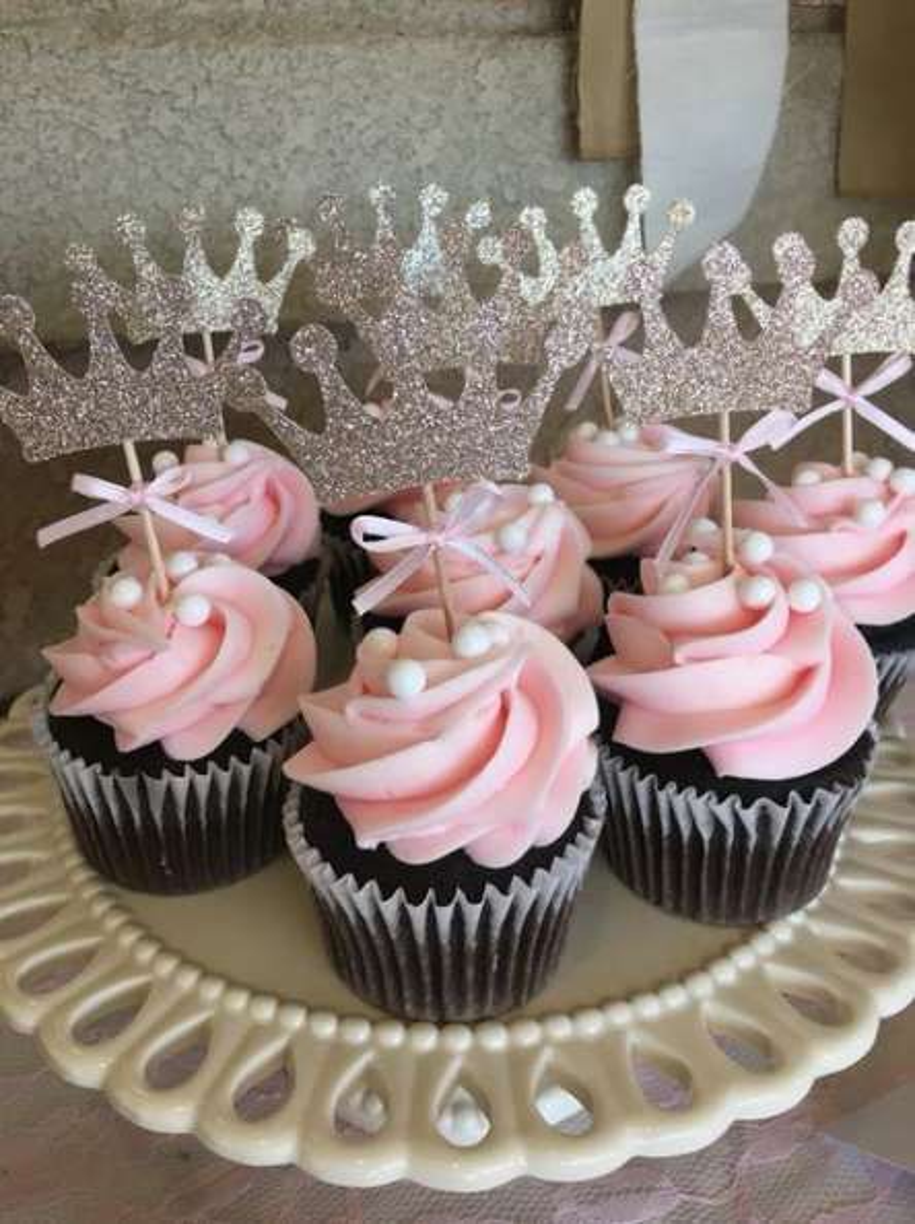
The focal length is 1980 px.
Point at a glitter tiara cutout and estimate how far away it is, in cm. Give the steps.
Location: (411, 421)
Opposite edges: (229, 404), (543, 413)
Apparent span = √((543 − 229)² + (413 − 404)²) = 314 px
Real span ≈ 6.9 cm
Depth = focal length × real span / apparent span = 1980 × 6.9 / 314 = 43.5 cm
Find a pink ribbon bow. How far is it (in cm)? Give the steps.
Location: (132, 503)
Opposite edges: (40, 530), (227, 528)
Apparent span = √((227 − 40)² + (530 − 528)²) = 187 px
Real span ≈ 4.5 cm
Depth = focal length × real span / apparent span = 1980 × 4.5 / 187 = 47.6 cm
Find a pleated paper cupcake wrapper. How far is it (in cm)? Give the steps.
Location: (446, 936)
Opposite edges: (322, 924), (565, 936)
Apparent span = √((565 − 322)² + (936 − 924)²) = 243 px
Real span ≈ 5.4 cm
Depth = focal length × real span / apparent span = 1980 × 5.4 / 243 = 44.0 cm
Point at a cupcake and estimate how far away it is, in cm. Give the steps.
Location: (448, 812)
Opposite edges: (427, 1018), (468, 623)
Apparent span = √((468 − 427)² + (1018 − 623)²) = 397 px
Real span ≈ 8.8 cm
Depth = focal length × real span / apparent span = 1980 × 8.8 / 397 = 43.9 cm
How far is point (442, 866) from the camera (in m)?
0.43
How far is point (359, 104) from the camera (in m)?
0.62
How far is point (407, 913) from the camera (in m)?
0.44
